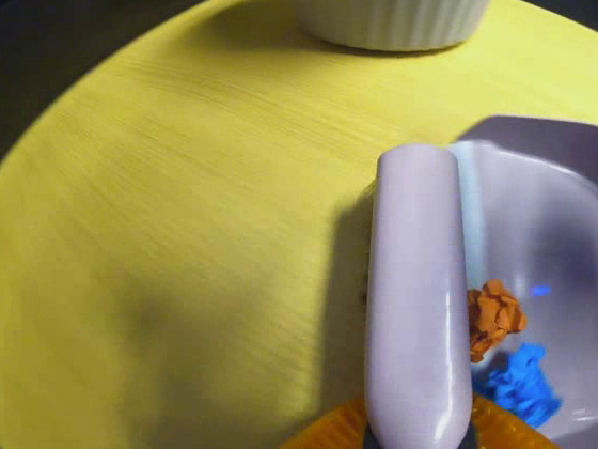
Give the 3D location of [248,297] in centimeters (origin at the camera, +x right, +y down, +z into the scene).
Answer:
(-2.6, 3.9, 16.3)

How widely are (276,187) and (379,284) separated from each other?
0.301ft

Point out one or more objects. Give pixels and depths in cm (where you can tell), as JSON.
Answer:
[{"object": "blue paper wad", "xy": [521, 383]}, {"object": "yellow tabletop", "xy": [158, 205], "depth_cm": 19.5}, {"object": "pale lilac broom", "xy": [416, 300], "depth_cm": 11.0}, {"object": "orange paper wad", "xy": [492, 318]}]

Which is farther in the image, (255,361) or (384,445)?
(255,361)

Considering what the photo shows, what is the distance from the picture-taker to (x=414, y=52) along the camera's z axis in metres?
0.227

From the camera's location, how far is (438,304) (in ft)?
0.351

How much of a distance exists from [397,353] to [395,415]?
0.079ft

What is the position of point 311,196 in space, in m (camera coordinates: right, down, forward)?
(0.006, -0.017, 0.181)

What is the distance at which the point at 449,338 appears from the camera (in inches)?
3.94

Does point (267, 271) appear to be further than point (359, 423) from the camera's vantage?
Yes

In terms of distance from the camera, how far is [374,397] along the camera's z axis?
9.8cm

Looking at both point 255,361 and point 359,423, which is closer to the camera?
point 359,423

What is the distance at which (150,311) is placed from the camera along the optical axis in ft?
0.552

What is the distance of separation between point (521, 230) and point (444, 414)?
11.9 cm

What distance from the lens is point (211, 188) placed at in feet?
0.635

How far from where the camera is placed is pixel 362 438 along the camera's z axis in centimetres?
9.3

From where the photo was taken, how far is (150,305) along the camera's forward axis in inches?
6.68
